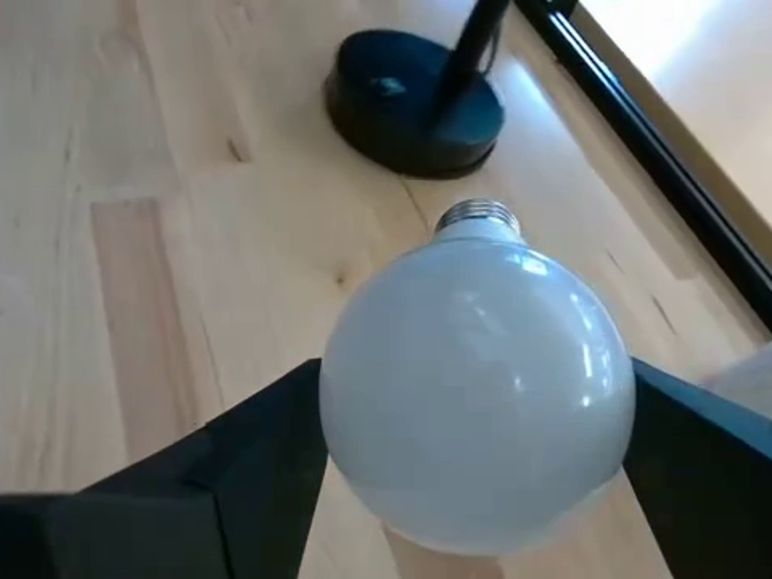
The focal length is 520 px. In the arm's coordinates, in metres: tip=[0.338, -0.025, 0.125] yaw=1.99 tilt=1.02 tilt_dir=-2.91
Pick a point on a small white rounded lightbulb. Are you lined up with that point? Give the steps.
Small white rounded lightbulb: pixel (475, 399)
Where the gripper would land, going straight down: (474, 382)
Gap right in the picture ~ -0.008 m
Gap up in the picture ~ -0.014 m
Picture right, in the arm's axes = (cos(yaw), sin(yaw)) = (cos(1.99), sin(1.99)) = (-0.407, 0.913)
Picture up, in the arm's axes = (-sin(yaw), cos(yaw)) = (-0.913, -0.407)
Move = gap right * picture right + gap up * picture up = -0.008 * (-0.407, 0.913) + (-0.014) * (-0.913, -0.407) = (0.016, -0.002) m
Goal = tip + move = (0.338, -0.025) + (0.016, -0.002) = (0.354, -0.027) m
Length of the move = sqrt(0.016**2 + (-0.002)**2) = 0.016 m
Lined up (within 0.02 m)? 0.016 < 0.02, so yes
